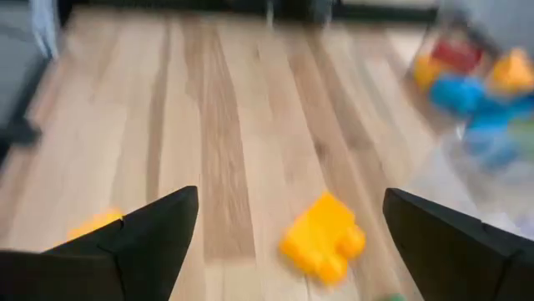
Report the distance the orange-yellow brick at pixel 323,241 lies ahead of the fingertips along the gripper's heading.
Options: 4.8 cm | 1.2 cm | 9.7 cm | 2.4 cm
9.7 cm
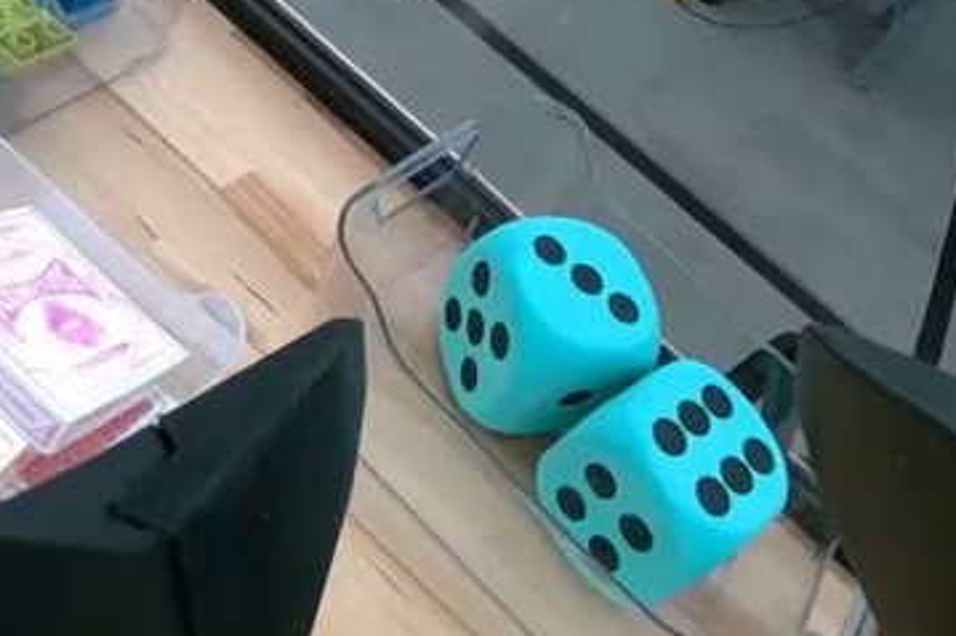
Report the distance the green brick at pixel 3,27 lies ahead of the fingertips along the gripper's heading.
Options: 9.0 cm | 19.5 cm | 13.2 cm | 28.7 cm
28.7 cm
